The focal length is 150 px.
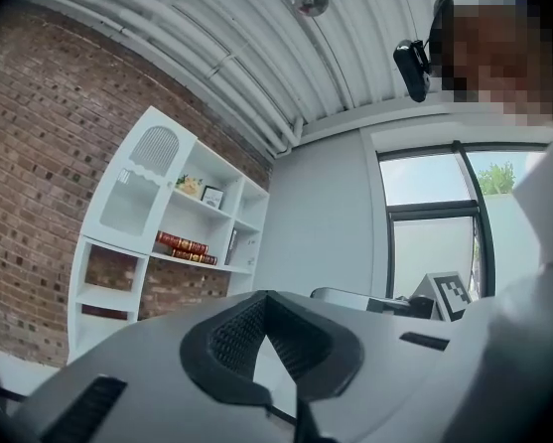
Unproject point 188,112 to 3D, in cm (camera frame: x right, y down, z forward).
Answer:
(-68.8, -86.8, 91.2)

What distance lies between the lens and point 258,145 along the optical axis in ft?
5.153

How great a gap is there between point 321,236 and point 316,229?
0.072m

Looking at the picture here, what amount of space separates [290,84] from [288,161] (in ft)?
2.667

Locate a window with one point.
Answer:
(442, 229)

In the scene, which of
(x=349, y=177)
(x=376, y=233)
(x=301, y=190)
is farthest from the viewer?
(x=301, y=190)

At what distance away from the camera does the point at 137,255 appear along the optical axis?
0.467 meters

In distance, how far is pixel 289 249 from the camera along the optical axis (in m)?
1.279

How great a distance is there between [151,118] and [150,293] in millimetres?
985

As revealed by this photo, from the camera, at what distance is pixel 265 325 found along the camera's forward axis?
9.9 cm

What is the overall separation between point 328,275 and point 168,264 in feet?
3.602

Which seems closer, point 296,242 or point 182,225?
point 182,225

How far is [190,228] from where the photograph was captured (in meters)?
0.895

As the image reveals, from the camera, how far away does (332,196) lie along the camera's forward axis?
1241mm

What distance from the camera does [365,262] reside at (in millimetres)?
948

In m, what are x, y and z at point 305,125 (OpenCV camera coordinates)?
(0.341, -1.083, 1.523)

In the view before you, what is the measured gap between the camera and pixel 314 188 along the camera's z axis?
4.466 feet

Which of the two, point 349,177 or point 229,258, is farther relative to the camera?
point 349,177

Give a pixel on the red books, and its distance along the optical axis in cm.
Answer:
(184, 247), 63.7 cm
